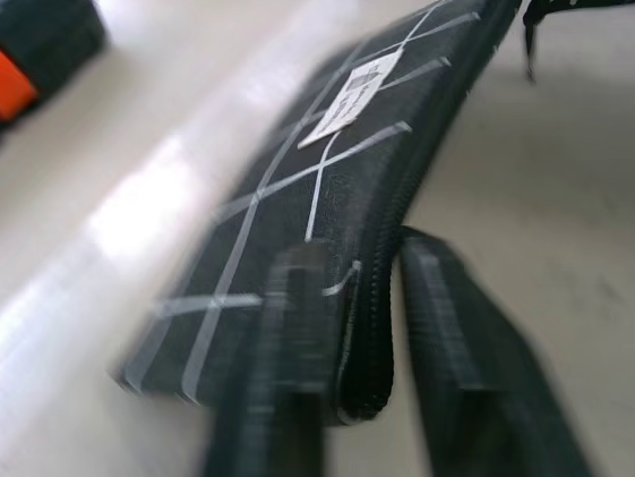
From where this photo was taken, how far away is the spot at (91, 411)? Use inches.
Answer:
Approximately 6.1 in.
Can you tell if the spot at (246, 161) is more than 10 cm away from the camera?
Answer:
yes
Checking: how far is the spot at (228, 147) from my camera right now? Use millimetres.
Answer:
That's 235 mm.
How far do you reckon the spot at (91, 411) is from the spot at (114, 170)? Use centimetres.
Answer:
About 13.5 cm apart.
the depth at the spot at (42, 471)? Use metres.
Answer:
Looks like 0.145 m.
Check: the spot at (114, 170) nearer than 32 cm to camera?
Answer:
yes
